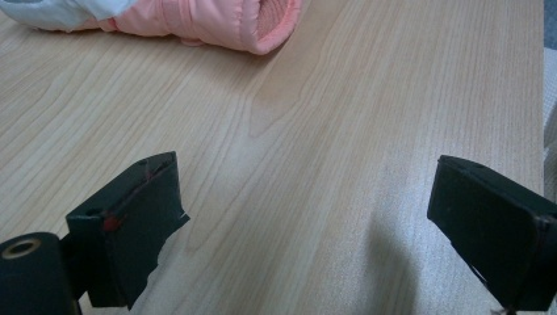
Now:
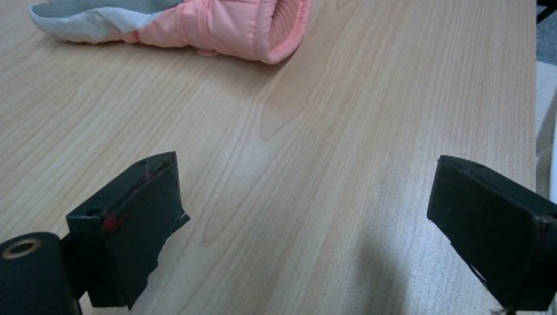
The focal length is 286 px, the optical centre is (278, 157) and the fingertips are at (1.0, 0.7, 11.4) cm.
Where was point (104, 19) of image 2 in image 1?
[77, 4]
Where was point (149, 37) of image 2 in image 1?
[127, 25]
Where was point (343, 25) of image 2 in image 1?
[338, 12]
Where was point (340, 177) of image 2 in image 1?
[335, 179]
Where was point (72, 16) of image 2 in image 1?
[42, 1]
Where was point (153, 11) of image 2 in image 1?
out of view
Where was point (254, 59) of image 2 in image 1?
[241, 49]
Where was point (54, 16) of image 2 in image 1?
[22, 1]
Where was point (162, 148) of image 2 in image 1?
[143, 148]
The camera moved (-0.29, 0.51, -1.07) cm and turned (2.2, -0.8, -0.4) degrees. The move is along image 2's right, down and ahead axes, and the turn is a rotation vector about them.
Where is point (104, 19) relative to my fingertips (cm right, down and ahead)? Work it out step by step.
Match in image 1: (77, 4)
Lens distortion: small
With the camera's turn undone = (77, 4) rotated by (-2.2, 0.8, 0.4) degrees = (88, 18)
Disparity in x = 88 - 104 = -16 px
Pixels from centre = 88 - 278 = -190 px
Depth = (focal length * move right - pixels from centre * move ahead) / disparity = (286 * (-0.29) - (-190) * (-1.07)) / (-16) = (-82.94 - 203.3) / (-16) = -286.24 / (-16) = 17.9 cm
Right of the camera ~ -11.0 cm
Down from the camera ~ -8.8 cm
From the fingertips = (right, down, depth) - fingertips = (-11.0, -8.8, 17.9) - (1.0, 0.7, 11.4) = (-12.0, -9.5, 6.5) cm
If I closed now, would that point be between the fingertips? no
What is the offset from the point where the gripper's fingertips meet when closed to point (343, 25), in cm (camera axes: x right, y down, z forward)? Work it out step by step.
Match in image 1: (338, 12)
Lens distortion: small
With the camera's turn undone = (338, 12) rotated by (-2.2, 0.8, 0.4) degrees = (342, 26)
Disparity in x = 342 - 343 = -1 px, too small to triangulate
Depth by eye ~ 20.0 cm
Right of the camera = (x - centre x) * depth / focal length = (343 - 278) * 20.0 / 286 = 4.5 cm
Down from the camera = (y - centre y) * depth / focal length = (25 - 157) * 20.0 / 286 = -9.2 cm
From the fingertips = (right, down, depth) - fingertips = (4.5, -9.2, 20.0) - (1.0, 0.7, 11.4) = (3.5, -9.9, 8.6) cm
If I closed now, would that point be between the fingertips? no
